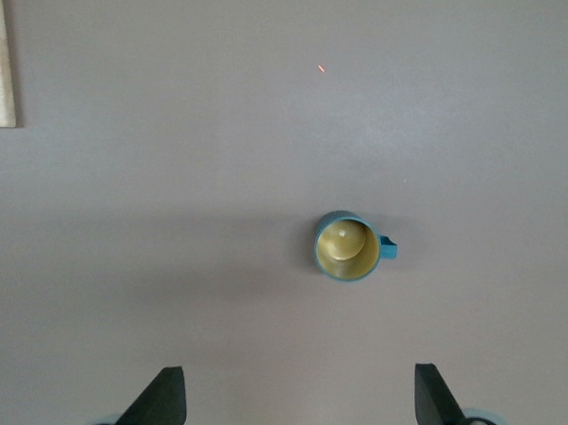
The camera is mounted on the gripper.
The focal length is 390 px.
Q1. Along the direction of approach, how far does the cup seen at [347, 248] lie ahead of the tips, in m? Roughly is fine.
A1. Approx. 0.41 meters.

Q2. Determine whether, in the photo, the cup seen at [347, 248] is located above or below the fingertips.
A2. Above.

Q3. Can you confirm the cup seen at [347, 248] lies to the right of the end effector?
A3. Yes.

